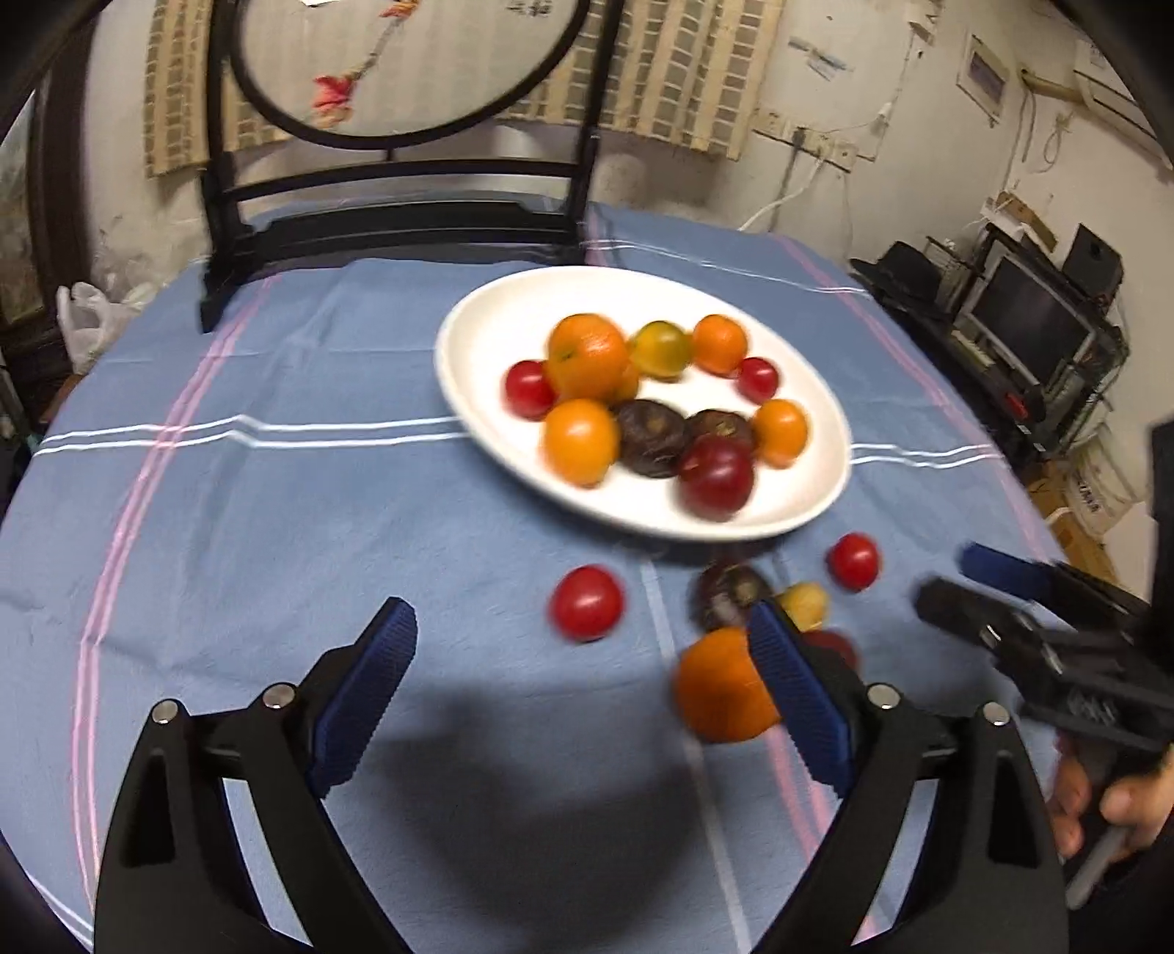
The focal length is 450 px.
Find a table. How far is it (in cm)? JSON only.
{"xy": [219, 477], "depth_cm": 18.7}
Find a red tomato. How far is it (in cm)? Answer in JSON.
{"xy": [587, 604], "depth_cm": 16.4}
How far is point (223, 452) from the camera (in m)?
0.197
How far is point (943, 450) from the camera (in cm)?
31.6
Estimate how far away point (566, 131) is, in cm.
80.6
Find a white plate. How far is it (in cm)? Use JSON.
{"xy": [505, 310], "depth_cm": 28.9}
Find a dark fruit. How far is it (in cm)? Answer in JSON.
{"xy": [729, 590], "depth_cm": 17.9}
